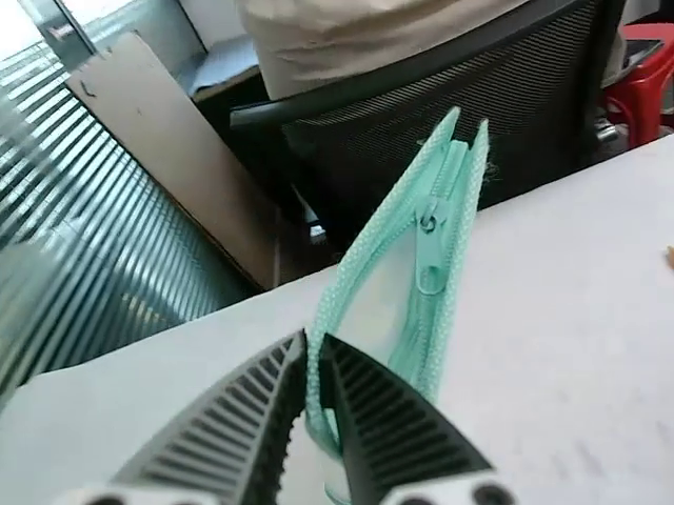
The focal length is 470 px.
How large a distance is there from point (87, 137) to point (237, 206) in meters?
0.456

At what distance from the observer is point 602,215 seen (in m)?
0.446

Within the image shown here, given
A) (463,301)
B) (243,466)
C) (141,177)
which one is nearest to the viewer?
(243,466)

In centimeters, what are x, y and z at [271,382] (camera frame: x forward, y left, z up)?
(10.7, 1.5, -2.9)

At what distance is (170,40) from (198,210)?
2.218 ft

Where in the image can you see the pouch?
(421, 243)

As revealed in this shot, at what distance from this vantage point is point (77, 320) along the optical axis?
80.1cm

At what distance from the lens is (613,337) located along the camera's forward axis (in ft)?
1.159

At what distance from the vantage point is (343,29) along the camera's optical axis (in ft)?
1.597

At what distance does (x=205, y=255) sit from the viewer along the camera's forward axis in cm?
124.1

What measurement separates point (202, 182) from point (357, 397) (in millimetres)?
1189

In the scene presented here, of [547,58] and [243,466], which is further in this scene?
[547,58]

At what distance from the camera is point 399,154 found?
0.615 m

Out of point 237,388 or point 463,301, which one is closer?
point 237,388

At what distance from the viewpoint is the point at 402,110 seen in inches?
22.01

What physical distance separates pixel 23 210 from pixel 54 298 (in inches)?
5.93

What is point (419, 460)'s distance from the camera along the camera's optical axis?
9.0cm

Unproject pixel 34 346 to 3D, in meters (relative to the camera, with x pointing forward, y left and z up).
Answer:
(0.712, 0.453, -0.138)
